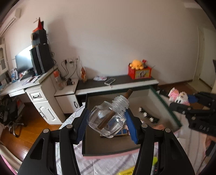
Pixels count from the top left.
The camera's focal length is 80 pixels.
camera distance the black toy @ (147,115) minus the open storage box @ (121,151) = 11.5 centimetres
camera distance pixel (42,50) minus pixel (127,137) = 50.1 centimetres
camera distance pixel (94,136) minus pixel (141,152) = 17.0 centimetres
camera distance pixel (163,61) minus pixel (119,83) = 18.9 centimetres
